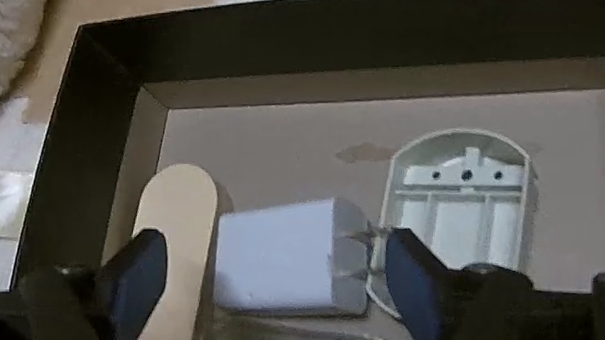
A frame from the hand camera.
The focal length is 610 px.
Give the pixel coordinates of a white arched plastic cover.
461,194
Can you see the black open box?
yes
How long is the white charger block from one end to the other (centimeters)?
5.3
